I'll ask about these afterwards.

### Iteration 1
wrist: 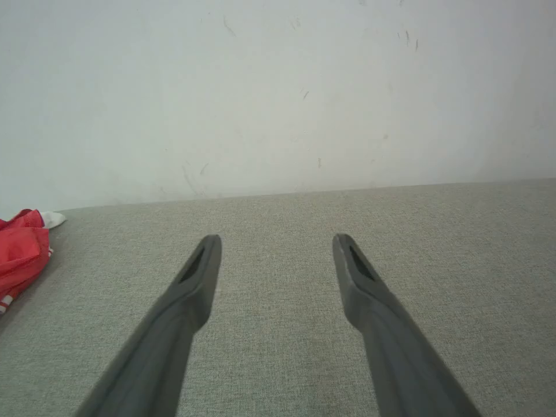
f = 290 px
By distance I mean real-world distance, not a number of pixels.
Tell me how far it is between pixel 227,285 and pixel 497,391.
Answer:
22.6 centimetres.
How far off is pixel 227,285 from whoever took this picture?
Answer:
27.8 centimetres.
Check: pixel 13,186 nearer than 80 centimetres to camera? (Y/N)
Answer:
Y.
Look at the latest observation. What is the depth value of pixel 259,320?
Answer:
24.4 centimetres.

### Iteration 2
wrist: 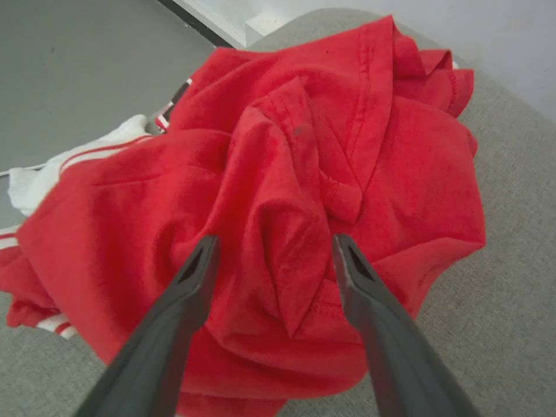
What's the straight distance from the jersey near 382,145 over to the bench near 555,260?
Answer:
13.8 centimetres.
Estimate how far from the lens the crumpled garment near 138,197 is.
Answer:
12.7 centimetres.
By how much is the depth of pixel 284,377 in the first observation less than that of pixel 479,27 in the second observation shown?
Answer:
8.4 centimetres.

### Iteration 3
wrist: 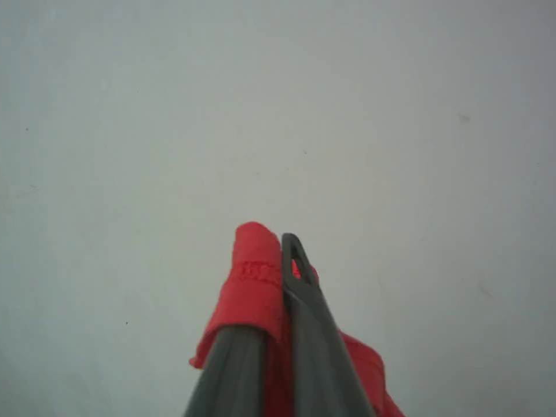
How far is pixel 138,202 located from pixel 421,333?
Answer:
49.0 centimetres.
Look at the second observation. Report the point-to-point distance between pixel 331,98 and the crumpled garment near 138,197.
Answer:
11.6 centimetres.
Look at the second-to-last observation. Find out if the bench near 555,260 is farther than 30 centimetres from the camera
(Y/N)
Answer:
N.
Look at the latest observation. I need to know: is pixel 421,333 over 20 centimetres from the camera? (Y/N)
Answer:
Y.
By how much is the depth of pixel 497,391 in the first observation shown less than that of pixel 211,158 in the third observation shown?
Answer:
24.3 centimetres.
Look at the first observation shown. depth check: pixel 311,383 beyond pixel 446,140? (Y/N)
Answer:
N.
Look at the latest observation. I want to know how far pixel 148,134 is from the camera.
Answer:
45.9 centimetres.
